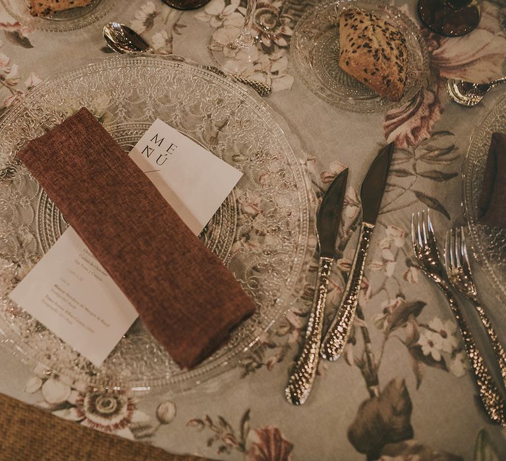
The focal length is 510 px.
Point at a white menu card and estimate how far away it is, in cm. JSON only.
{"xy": [82, 274], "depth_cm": 46.9}
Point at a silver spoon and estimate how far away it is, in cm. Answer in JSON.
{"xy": [140, 45], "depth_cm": 53.9}
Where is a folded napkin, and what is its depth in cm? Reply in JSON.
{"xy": [139, 238], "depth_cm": 43.9}
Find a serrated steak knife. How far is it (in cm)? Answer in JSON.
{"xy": [320, 293], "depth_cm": 47.8}
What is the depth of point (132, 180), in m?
0.454
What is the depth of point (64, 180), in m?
0.452
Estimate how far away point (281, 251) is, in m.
0.480
